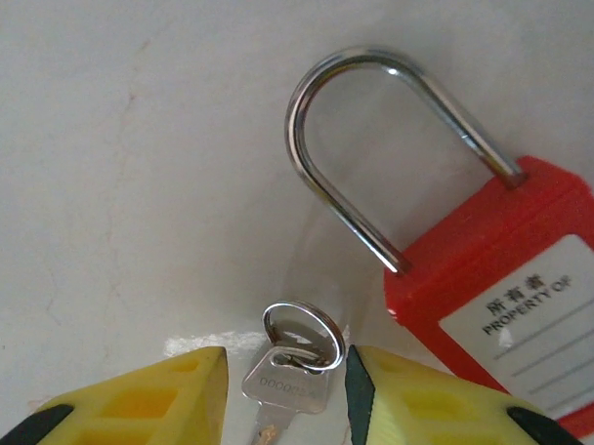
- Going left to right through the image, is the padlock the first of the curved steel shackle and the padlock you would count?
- No.
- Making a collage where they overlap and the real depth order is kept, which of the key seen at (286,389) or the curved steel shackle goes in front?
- The curved steel shackle.
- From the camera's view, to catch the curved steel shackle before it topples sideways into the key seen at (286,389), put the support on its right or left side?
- Left.
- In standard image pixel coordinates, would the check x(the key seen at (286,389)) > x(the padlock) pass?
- No.
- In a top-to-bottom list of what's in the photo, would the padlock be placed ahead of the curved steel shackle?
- No.
